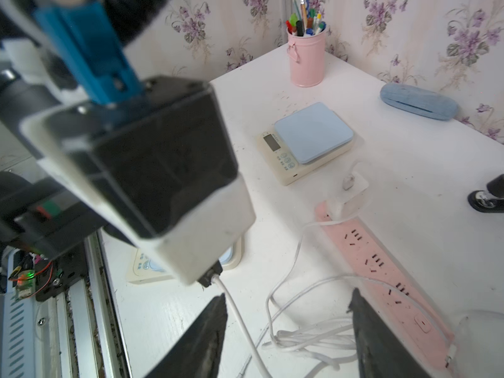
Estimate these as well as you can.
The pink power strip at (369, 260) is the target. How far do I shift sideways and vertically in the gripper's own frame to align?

right 11.6cm, then down 12.8cm

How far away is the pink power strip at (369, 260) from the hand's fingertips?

~23.5cm

